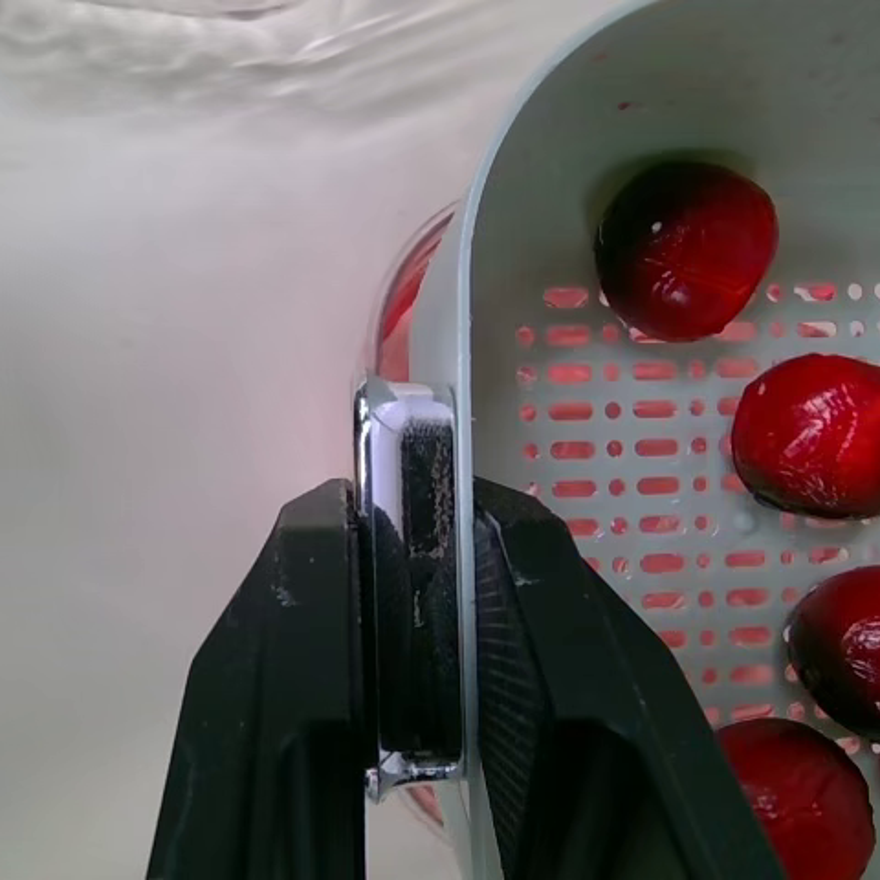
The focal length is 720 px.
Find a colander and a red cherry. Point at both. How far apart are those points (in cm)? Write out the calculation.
Colander: pixel (593, 417), depth ≈ 14.5 cm
Red cherry: pixel (688, 239), depth ≈ 12.7 cm
Offset in the image plane ≈ 3.3 cm
Depth offset = 14.5 - 12.7 = 1.8 cm
Distance = sqrt(offset in the image plane^2 + depth offset^2) = sqrt(3.3^2 + 1.8^2) = 3.8 cm
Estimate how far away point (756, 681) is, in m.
0.146
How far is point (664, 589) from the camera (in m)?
0.147
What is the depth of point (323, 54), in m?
0.222
